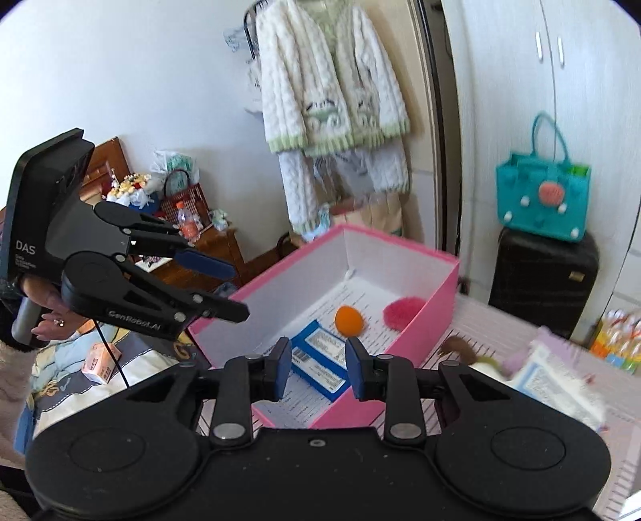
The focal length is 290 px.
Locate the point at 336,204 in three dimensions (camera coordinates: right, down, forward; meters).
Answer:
(0.093, -0.345, 1.374)

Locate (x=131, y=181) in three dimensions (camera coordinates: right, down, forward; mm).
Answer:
(-785, -411, 1044)

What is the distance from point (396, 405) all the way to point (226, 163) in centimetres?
159.2

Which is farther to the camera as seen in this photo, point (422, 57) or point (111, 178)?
point (111, 178)

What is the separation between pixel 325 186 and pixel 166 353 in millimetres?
1211

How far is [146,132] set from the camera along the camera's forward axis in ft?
3.680

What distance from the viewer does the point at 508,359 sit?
12.14 inches

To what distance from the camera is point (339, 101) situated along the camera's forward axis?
0.915 m

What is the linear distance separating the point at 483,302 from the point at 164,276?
1391 millimetres

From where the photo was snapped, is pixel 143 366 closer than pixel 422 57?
Yes

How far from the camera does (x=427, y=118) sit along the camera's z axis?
1.051 m

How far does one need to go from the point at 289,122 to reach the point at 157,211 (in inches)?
28.12

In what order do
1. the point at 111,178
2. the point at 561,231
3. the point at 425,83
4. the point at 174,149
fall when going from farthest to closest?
the point at 174,149
the point at 111,178
the point at 425,83
the point at 561,231

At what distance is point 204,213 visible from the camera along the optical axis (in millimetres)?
1239

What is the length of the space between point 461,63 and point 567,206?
1.901ft

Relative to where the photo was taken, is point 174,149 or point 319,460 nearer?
point 319,460

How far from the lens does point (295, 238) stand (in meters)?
1.725

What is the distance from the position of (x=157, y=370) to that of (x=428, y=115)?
1.347 m

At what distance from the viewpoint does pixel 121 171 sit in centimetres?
109.1

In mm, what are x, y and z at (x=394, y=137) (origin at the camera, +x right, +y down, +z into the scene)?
(332, -604, 1152)

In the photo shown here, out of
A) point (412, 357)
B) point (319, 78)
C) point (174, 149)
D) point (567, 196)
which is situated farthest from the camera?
point (174, 149)

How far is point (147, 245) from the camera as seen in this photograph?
21.5cm

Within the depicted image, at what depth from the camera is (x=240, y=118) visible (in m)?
1.371
